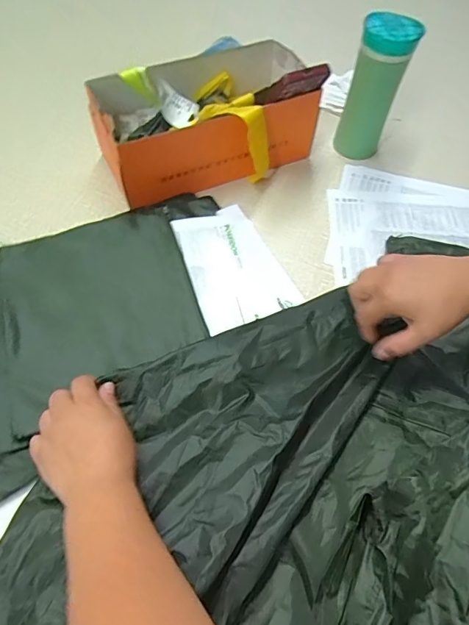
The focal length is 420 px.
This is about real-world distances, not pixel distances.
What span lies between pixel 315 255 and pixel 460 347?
0.697ft

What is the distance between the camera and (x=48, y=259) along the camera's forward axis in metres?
0.534

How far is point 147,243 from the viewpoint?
0.546 metres

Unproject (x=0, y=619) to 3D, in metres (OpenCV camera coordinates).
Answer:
(-0.180, 0.235, 0.320)

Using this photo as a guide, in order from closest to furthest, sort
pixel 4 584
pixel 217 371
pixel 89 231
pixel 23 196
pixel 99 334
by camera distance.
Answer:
pixel 4 584 → pixel 217 371 → pixel 99 334 → pixel 89 231 → pixel 23 196

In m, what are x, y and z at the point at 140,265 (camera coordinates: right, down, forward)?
(-0.119, -0.059, 0.530)

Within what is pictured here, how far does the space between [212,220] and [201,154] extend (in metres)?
0.092

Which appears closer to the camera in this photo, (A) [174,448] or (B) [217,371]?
(A) [174,448]

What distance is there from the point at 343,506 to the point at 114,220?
0.445 metres

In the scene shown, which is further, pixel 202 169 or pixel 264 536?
pixel 202 169

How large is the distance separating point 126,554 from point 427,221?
578 millimetres

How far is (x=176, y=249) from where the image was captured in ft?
1.776

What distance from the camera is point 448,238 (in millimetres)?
607

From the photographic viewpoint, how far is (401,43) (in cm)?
53.5

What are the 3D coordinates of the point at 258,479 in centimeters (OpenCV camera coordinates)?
(2.1, 14.9, 37.3)

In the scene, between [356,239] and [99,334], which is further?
[356,239]

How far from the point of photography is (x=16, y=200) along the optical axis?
0.618 meters

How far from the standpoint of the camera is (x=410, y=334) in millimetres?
403

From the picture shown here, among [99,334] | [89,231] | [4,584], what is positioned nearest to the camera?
[4,584]

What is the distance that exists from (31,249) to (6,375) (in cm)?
17.8

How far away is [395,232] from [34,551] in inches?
22.16

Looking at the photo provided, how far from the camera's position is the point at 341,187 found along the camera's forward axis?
2.121 ft

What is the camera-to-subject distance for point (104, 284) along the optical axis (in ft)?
1.705
